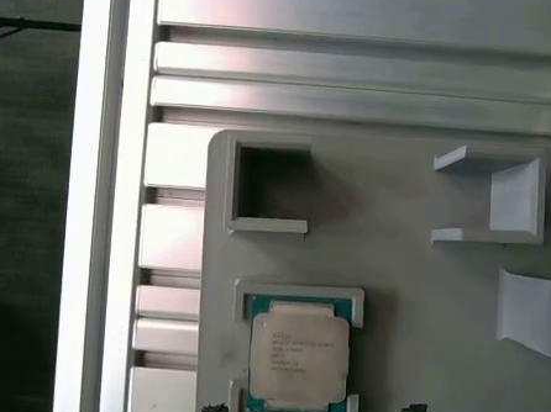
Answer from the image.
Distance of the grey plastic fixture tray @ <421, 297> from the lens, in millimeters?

229 mm

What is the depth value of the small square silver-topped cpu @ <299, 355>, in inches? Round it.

8 in

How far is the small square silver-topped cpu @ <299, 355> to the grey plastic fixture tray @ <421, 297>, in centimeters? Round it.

6 cm

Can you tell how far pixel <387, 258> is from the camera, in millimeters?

231 mm

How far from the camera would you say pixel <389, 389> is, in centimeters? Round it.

23 cm

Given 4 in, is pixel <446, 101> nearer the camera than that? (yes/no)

no

